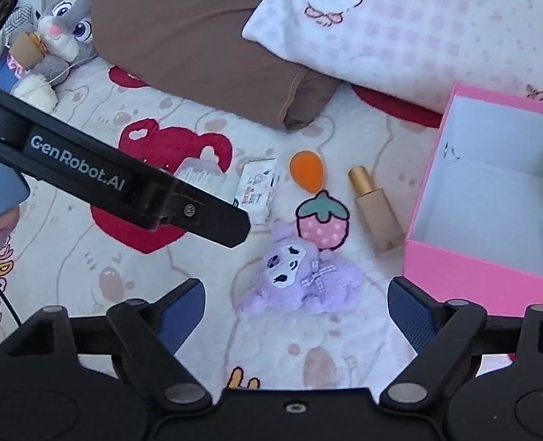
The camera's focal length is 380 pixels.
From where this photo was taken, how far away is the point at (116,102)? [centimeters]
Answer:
The camera is 68.5 cm from the point at (116,102).
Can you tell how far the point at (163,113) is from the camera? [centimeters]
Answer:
I'd say 61.5 cm.
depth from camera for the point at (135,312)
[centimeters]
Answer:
Approximately 8.7 cm.
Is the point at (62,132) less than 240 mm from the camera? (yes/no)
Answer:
Yes.
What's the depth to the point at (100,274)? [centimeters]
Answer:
It's roughly 44.6 cm from the lens.
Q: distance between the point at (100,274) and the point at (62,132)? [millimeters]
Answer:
My estimate is 388 mm.
